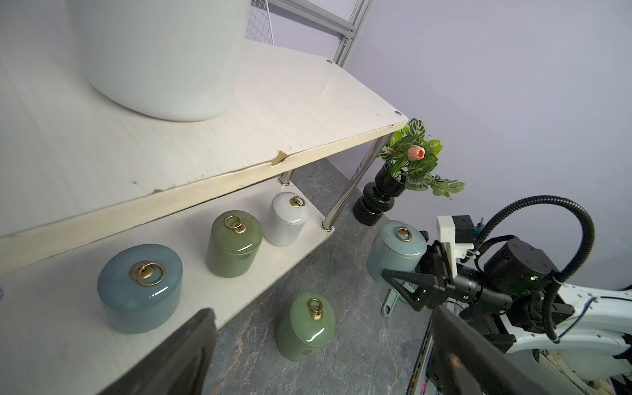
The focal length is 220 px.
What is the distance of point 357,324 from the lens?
1.560 feet

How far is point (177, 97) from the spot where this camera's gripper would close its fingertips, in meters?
0.12

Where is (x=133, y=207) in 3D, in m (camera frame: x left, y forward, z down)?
(0.072, 0.087, 0.005)

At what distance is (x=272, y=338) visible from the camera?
15.28 inches

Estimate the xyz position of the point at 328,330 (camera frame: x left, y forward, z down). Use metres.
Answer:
(-0.015, 0.349, 0.200)

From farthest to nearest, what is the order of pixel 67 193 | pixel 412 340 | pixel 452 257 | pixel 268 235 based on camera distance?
pixel 412 340
pixel 268 235
pixel 452 257
pixel 67 193

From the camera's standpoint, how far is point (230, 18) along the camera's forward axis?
0.10 meters

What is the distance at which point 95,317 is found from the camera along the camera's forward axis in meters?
0.27

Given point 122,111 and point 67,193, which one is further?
point 122,111

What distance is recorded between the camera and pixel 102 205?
0.08 meters

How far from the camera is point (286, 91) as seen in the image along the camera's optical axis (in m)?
0.22

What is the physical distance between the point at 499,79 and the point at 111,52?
0.77 meters

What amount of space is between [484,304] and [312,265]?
324 millimetres

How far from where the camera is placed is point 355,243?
0.64 metres

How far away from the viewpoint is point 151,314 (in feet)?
0.81

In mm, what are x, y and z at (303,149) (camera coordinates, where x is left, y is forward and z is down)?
(11, 163, -31)

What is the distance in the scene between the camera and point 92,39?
0.10 meters

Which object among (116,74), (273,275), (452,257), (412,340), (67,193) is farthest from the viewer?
(412,340)

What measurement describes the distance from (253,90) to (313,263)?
1.359 feet

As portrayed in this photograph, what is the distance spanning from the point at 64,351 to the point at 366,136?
15.54 inches

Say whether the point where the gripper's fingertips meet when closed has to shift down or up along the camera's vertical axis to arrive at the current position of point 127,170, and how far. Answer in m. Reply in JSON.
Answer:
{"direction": "up", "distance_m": 0.060}

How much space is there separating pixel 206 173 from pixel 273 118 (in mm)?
82

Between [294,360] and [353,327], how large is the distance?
0.483ft

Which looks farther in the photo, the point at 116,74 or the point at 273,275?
the point at 273,275

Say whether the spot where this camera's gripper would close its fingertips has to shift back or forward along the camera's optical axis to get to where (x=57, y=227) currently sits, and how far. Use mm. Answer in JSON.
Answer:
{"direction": "back", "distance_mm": 25}

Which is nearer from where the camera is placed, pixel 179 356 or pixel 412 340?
pixel 179 356

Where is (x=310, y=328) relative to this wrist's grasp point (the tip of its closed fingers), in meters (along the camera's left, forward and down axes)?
(0.013, 0.240, 0.139)
